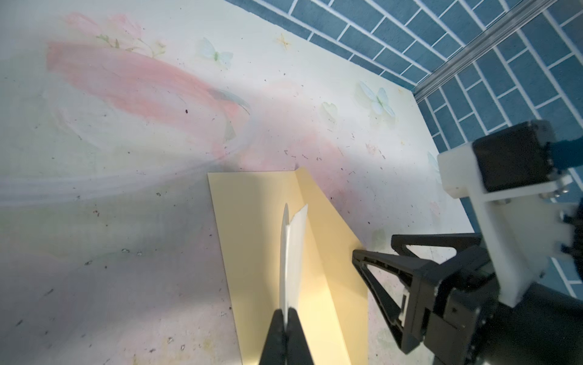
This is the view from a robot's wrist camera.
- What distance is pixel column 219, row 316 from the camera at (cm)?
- Maybe 17.1cm.
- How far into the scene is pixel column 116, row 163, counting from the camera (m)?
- Close to 0.171m.
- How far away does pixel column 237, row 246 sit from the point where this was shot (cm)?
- Around 19.8cm.
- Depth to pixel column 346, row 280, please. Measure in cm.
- Pixel column 346, row 280 sits about 21.8cm away.
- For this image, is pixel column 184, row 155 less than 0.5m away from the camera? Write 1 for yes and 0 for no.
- 1
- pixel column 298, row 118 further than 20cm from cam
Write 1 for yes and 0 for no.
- 1
